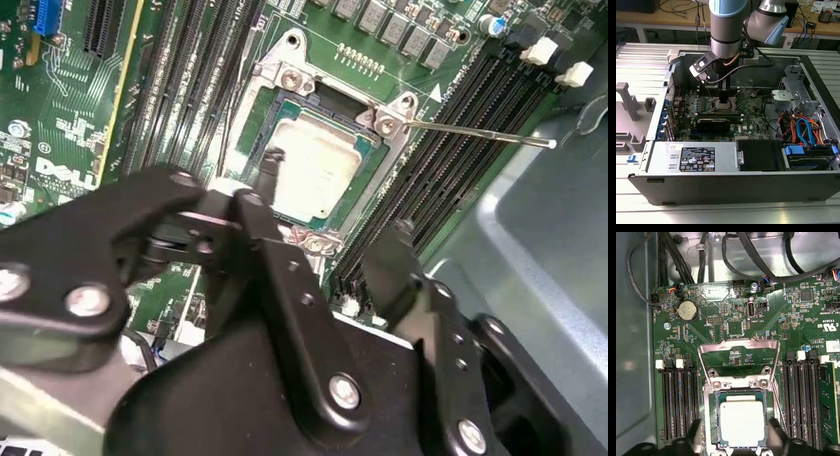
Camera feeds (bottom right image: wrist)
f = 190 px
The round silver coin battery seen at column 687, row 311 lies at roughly 7.5 inches from the camera.
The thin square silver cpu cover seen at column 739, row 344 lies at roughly 7.5 inches from the camera.
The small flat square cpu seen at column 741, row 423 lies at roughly 7.1 inches from the camera.
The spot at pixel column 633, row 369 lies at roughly 6.3 inches from the camera.
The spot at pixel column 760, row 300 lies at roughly 7.6 inches from the camera.
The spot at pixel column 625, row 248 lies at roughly 6.2 inches from the camera.
